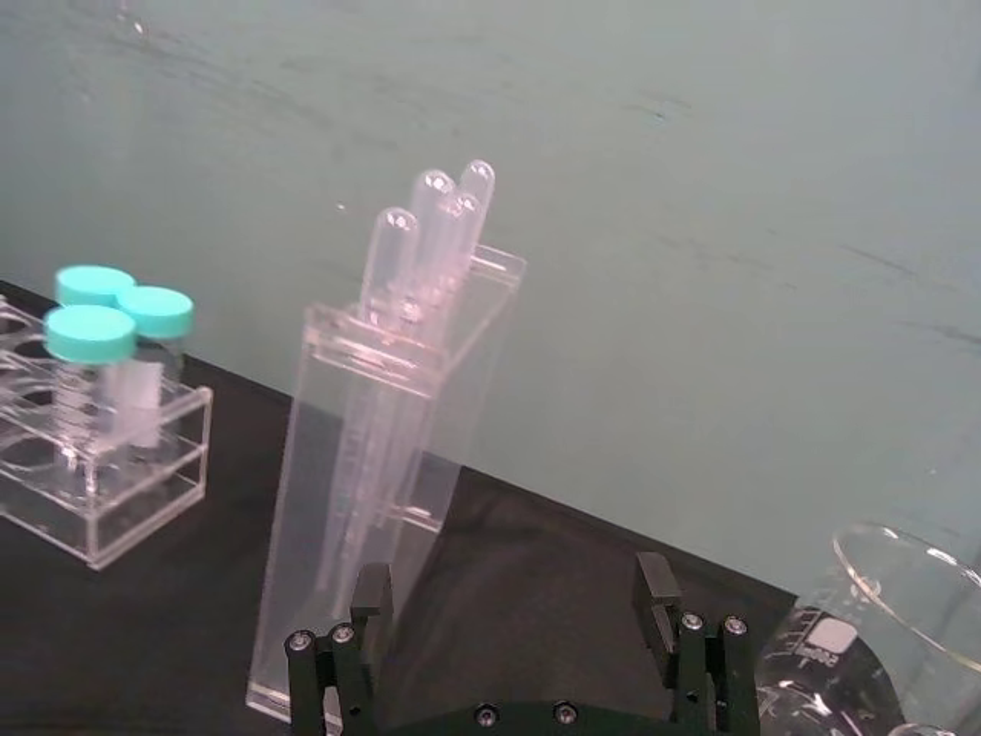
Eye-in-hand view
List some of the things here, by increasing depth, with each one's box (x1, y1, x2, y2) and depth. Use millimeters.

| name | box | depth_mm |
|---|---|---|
| clear plastic pipette | [409, 170, 455, 304] | 197 |
| clear acrylic pipette stand | [247, 245, 526, 721] | 197 |
| clear plastic pipette | [317, 207, 420, 587] | 198 |
| clear plastic pipette | [382, 192, 481, 511] | 212 |
| vial with teal cap | [44, 305, 136, 503] | 258 |
| glass beaker | [756, 523, 981, 736] | 272 |
| vial with teal cap | [116, 285, 195, 463] | 292 |
| vial with teal cap | [55, 265, 136, 307] | 297 |

